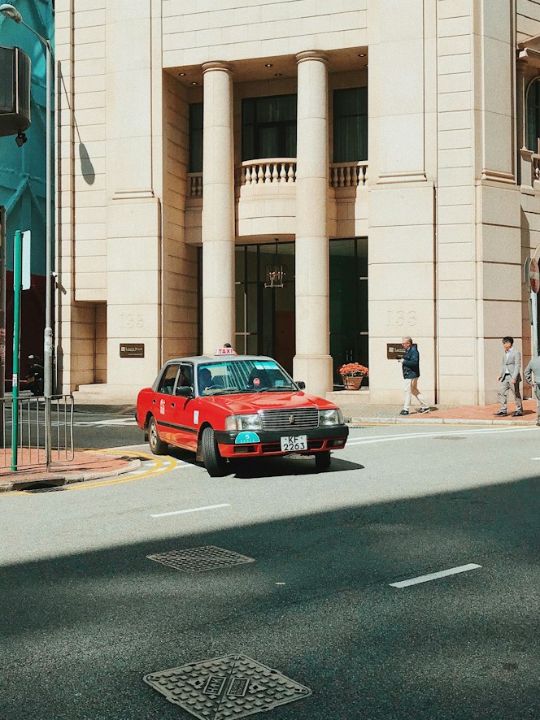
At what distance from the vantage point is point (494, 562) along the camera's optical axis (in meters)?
7.83

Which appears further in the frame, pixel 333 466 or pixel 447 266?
pixel 447 266

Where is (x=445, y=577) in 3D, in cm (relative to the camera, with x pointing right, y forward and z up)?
(134, 734, -167)

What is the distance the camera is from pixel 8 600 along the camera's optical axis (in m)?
6.79

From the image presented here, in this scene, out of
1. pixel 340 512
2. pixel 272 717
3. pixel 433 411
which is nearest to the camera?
pixel 272 717

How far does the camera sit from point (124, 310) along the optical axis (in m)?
29.8

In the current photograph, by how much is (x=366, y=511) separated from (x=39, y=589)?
4181 mm

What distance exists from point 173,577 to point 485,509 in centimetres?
426

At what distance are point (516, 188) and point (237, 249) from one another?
923 centimetres

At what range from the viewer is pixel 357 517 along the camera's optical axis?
9868mm

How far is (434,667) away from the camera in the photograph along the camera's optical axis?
5.37m

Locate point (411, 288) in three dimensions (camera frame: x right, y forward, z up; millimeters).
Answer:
(4034, 26942, 2056)

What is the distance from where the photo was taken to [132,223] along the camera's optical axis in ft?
97.1

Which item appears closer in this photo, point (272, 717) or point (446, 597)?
point (272, 717)

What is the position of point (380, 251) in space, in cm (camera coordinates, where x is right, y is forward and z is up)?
(317, 2721, 314)

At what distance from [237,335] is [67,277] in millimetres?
5938

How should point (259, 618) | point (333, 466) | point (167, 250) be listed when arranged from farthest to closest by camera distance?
1. point (167, 250)
2. point (333, 466)
3. point (259, 618)

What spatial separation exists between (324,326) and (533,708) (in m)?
23.6

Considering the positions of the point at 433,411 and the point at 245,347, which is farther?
the point at 245,347

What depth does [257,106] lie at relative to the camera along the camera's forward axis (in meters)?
31.5

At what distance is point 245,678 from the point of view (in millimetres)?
5211

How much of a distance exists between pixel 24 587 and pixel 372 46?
928 inches

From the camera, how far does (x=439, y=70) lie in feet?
88.2
